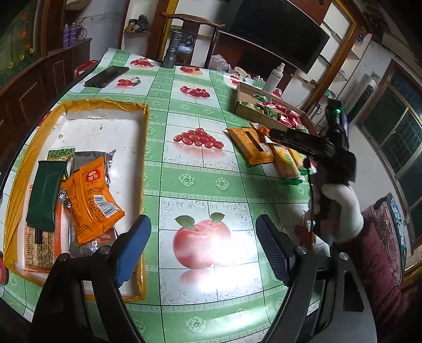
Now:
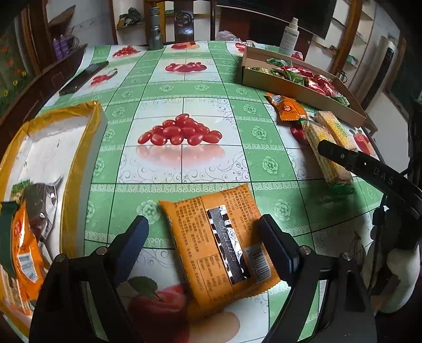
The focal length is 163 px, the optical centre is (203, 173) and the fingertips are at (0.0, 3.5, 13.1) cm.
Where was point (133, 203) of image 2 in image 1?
[175, 174]
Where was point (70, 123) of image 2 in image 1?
[114, 114]
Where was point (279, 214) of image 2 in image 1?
[255, 190]
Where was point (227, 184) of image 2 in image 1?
[228, 171]
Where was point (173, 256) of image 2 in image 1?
[203, 204]
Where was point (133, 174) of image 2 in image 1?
[173, 158]
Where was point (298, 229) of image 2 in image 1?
[265, 200]
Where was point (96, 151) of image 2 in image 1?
[144, 139]
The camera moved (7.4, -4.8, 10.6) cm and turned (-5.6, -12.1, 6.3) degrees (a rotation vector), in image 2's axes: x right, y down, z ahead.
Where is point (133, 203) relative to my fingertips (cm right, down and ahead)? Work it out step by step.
In image 1: (175, 174)
Lens distortion: too large to triangulate
Estimated depth ≈ 13.7 cm
Right of the camera ≈ -6.4 cm
Down from the camera ≈ 2.8 cm
From the fingertips = (right, down, depth) - fingertips = (-6.4, 2.8, 13.7) - (0.0, 3.5, 13.1) = (-6.4, -0.7, 0.6) cm
Is that point where the fingertips would close? no
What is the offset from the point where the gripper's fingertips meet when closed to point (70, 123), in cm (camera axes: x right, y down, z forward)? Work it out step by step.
In image 1: (114, 114)
Lens distortion: too large to triangulate
Estimated depth ≈ 16.8 cm
Right of the camera ≈ -19.2 cm
Down from the camera ≈ -7.2 cm
From the fingertips = (right, down, depth) - fingertips = (-19.2, -7.2, 16.8) - (0.0, 3.5, 13.1) = (-19.2, -10.7, 3.7) cm
Is that point where the fingertips would close? no
